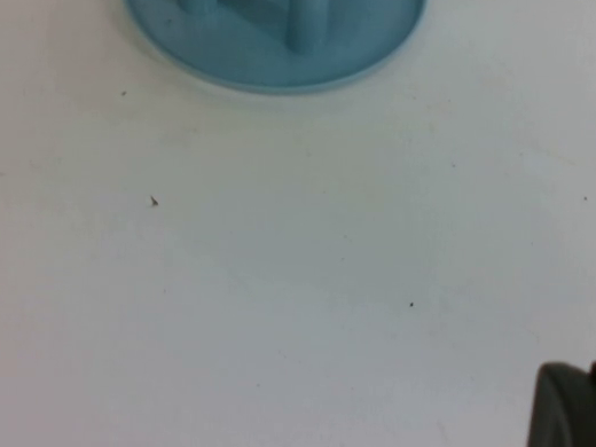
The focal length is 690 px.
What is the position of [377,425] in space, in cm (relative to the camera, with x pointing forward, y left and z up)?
(30.6, -3.5, -8.9)

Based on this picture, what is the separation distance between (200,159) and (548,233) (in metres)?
0.19

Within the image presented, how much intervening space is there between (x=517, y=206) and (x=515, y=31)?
0.13 metres

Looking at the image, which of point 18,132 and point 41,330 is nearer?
point 41,330

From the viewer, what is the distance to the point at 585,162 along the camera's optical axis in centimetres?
38.6

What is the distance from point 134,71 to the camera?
398 mm

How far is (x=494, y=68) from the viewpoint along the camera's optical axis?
0.42m

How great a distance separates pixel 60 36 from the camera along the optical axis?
40.8cm

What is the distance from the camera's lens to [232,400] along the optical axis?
308 millimetres

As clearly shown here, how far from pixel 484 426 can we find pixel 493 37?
0.24 m

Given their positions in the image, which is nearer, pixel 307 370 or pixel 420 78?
pixel 307 370

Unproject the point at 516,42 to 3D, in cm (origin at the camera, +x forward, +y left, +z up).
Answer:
(42.8, -13.4, 11.1)

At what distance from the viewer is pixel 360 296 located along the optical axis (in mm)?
337

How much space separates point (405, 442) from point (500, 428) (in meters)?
0.04

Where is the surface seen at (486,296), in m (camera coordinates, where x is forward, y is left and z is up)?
(0.341, -0.093, -0.036)

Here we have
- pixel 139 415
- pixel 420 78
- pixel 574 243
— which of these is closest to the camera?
pixel 139 415

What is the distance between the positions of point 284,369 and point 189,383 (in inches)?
1.69

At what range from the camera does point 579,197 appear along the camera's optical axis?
14.71 inches

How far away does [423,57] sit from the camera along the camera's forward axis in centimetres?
41.7

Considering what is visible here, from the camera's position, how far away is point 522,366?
1.064ft

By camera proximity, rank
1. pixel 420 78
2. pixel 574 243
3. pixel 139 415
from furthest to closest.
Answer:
1. pixel 420 78
2. pixel 574 243
3. pixel 139 415

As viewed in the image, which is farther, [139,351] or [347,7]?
[347,7]

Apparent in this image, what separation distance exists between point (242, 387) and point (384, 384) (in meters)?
0.06
